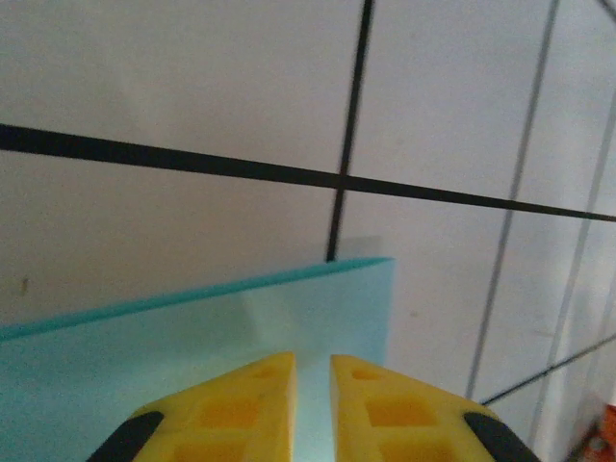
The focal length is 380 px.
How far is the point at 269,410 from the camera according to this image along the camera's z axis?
0.065 m

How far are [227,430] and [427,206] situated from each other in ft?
0.315

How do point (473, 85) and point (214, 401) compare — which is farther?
point (473, 85)

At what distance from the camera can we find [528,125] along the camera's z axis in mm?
159

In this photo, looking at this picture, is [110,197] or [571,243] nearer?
[110,197]

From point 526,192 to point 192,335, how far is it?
157 millimetres

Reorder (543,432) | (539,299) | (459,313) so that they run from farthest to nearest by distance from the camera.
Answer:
(543,432) → (539,299) → (459,313)

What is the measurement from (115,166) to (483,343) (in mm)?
170

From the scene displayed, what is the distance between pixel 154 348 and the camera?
0.266 feet

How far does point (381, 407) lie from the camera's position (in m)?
0.071

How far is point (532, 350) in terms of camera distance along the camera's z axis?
0.216m

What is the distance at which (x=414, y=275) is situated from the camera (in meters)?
0.132

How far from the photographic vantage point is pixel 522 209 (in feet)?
0.562

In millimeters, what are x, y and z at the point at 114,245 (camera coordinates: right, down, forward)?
(-37, 2, 72)

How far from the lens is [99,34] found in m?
0.064

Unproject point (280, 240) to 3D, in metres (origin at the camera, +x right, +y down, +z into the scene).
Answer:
(-0.006, 0.002, 0.095)
